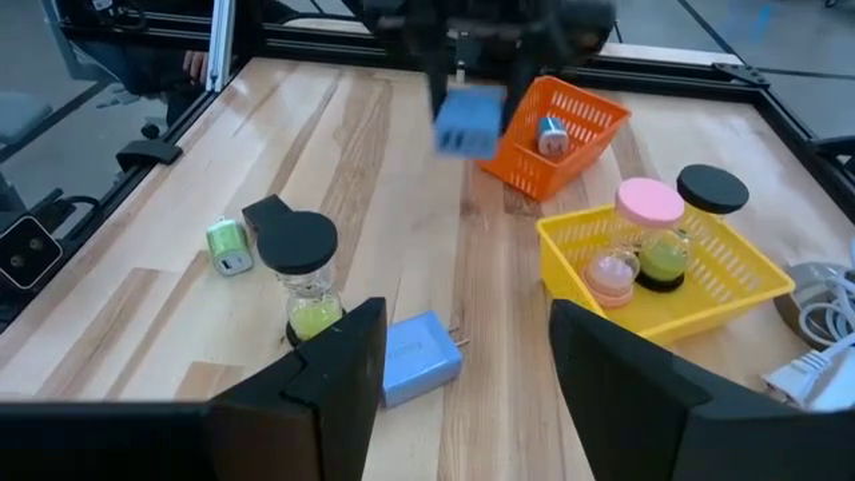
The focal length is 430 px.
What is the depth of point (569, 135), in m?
0.510
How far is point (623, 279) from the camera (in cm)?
33.8
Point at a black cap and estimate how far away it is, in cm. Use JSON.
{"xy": [711, 187], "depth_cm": 30.3}
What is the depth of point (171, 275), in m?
0.350
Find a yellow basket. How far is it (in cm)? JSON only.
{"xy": [735, 279], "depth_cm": 33.7}
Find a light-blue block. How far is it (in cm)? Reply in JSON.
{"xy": [422, 353], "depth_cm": 28.5}
